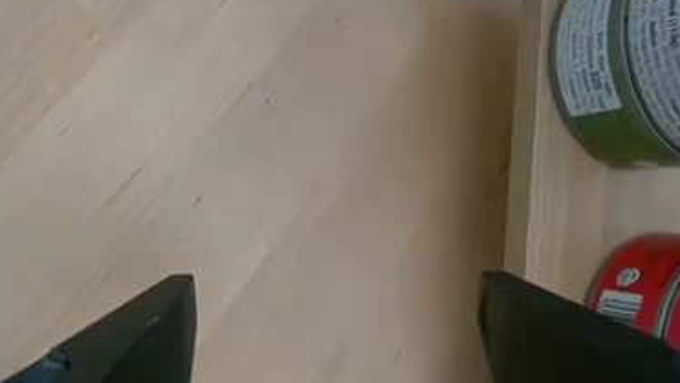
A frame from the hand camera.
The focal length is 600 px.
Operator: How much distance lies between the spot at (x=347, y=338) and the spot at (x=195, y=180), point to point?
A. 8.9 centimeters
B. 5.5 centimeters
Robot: A.
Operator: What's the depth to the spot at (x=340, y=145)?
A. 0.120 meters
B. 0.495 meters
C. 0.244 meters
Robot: C.
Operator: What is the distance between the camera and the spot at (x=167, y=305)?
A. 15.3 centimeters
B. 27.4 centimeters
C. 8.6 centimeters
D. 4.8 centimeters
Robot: C.
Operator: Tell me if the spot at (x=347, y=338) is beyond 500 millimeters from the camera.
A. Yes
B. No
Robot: B.
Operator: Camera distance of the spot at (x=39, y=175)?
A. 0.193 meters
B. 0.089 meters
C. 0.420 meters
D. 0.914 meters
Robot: A.
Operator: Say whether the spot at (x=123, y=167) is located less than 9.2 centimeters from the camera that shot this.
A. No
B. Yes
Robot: A.
